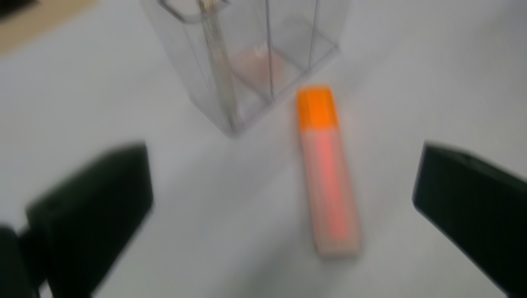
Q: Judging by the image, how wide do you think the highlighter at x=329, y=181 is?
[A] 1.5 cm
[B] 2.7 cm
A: [B]
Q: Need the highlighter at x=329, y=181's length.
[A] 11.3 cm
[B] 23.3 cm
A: [A]
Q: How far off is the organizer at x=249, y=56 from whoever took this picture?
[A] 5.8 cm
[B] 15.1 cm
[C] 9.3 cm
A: [B]
